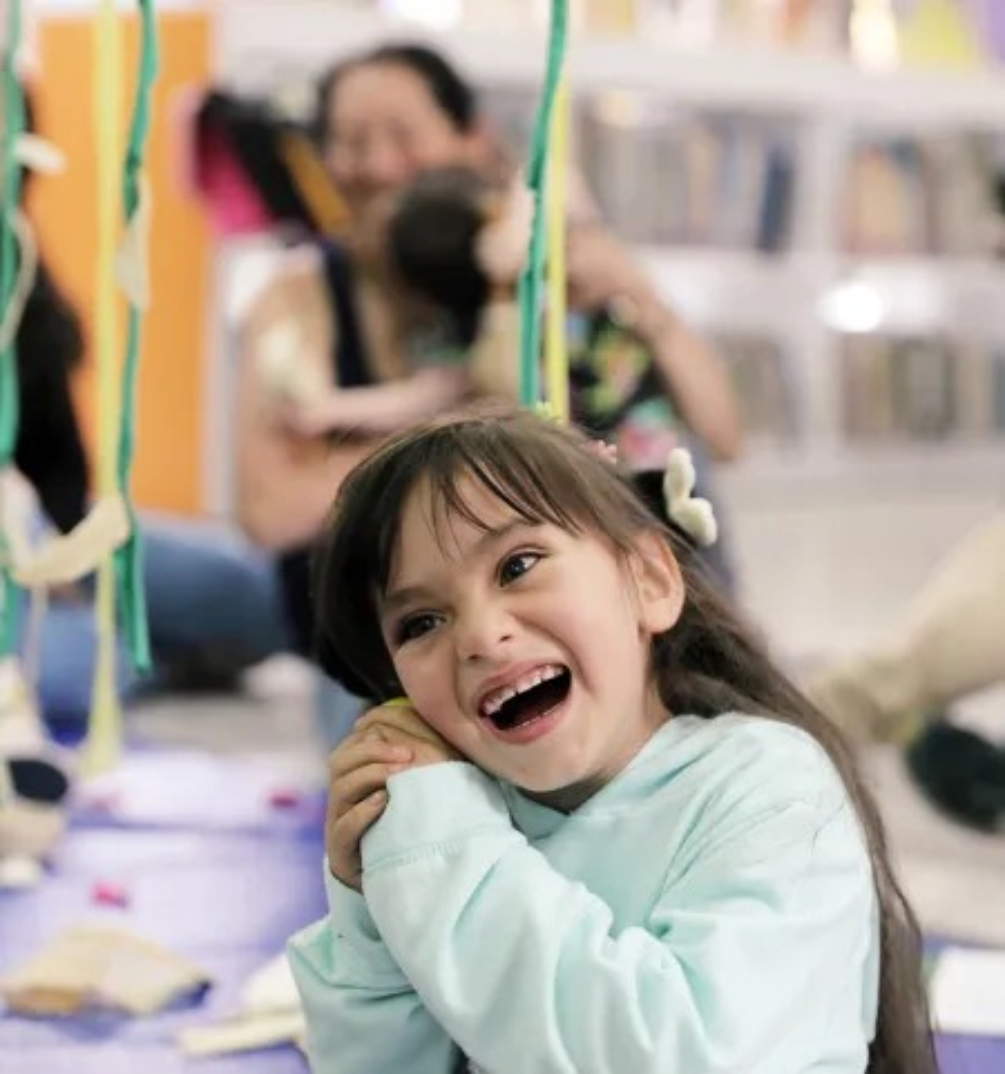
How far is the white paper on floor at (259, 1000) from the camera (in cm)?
200.3
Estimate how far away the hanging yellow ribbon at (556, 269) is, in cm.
192.0
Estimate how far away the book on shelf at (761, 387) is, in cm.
535.4
